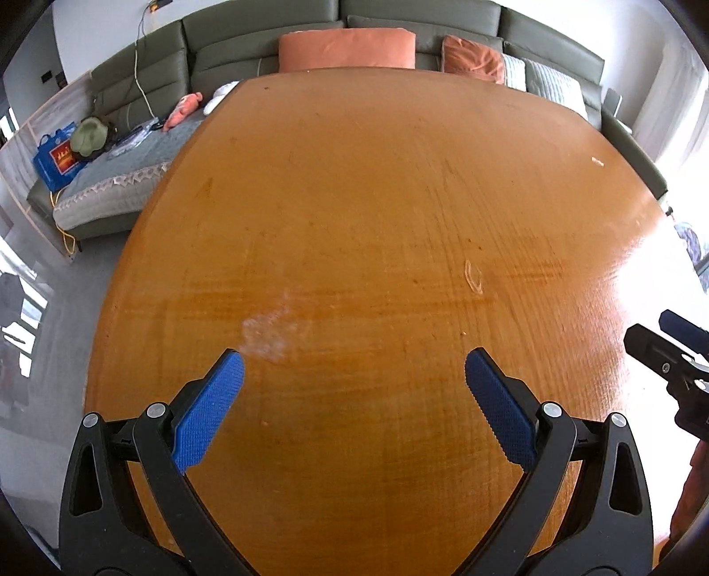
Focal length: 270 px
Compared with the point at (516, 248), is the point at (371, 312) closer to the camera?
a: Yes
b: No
a
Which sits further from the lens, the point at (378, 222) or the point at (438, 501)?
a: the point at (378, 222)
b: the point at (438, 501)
a
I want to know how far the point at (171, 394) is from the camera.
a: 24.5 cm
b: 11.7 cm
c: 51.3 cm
b
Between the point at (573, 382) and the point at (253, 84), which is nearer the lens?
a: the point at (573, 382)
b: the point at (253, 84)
a
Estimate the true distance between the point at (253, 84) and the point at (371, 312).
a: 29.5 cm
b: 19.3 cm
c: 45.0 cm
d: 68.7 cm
c
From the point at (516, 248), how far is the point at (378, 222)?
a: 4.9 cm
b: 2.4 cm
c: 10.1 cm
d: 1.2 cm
c
